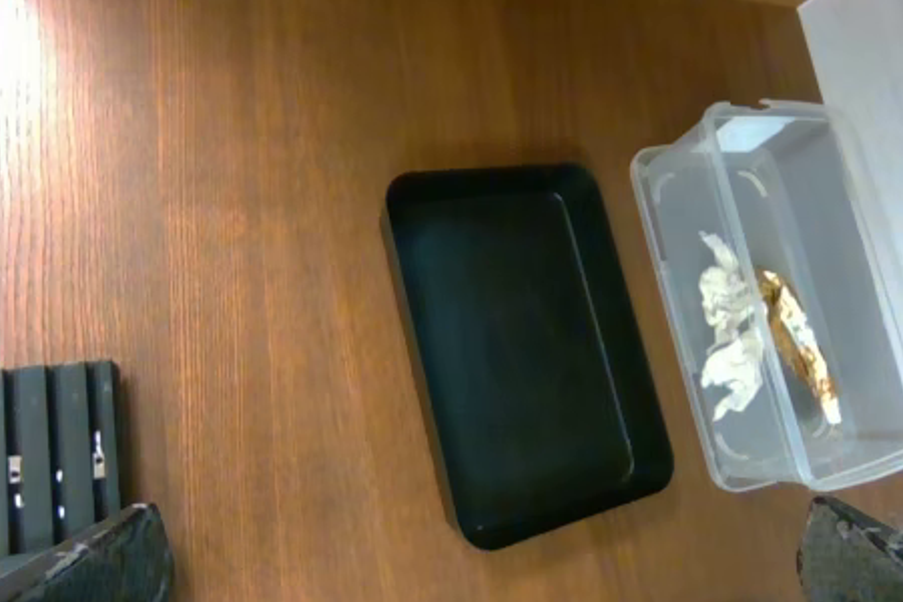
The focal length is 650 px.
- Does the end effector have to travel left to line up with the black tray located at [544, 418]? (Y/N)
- N.
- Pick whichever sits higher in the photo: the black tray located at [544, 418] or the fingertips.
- The black tray located at [544, 418].
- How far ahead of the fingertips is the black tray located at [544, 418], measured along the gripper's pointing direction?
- Approx. 0.348 metres.
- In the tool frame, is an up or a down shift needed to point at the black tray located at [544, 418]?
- Down.
